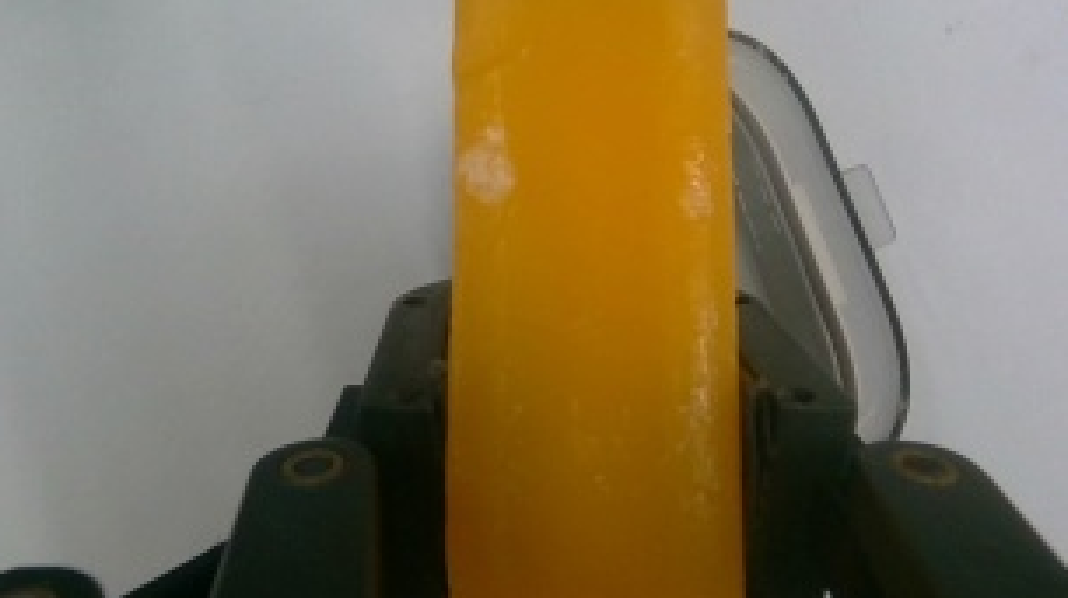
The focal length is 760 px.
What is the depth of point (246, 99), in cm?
23.9
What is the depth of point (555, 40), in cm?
7.9
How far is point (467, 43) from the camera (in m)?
0.08
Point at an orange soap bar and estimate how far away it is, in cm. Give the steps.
Position in the image: (593, 414)
Opposite edges: (453, 312), (733, 312)
Size in pixels = 733 - 453 = 280 px
Real size ~ 2.9 cm
Depth = focal length * real size / size in pixels = 760 * 2.9 / 280 = 7.9 cm
